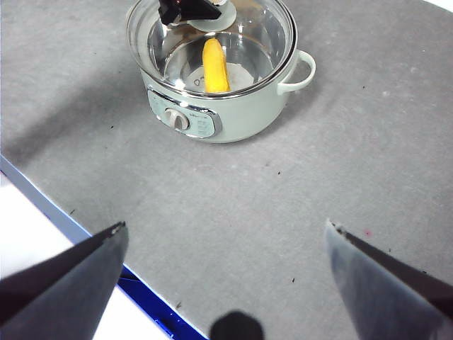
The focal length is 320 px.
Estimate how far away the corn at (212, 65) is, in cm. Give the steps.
Actual size ≈ 3.7 cm
Endpoints: (203, 66), (226, 64)
Size in the image = √((226 − 203)² + (66 − 64)²) = 23 px
Depth = focal length × actual size / size in the image = 320 × 3.7 / 23 = 51.5 cm
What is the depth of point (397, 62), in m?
0.615
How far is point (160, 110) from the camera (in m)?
0.475
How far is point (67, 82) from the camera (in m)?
0.603
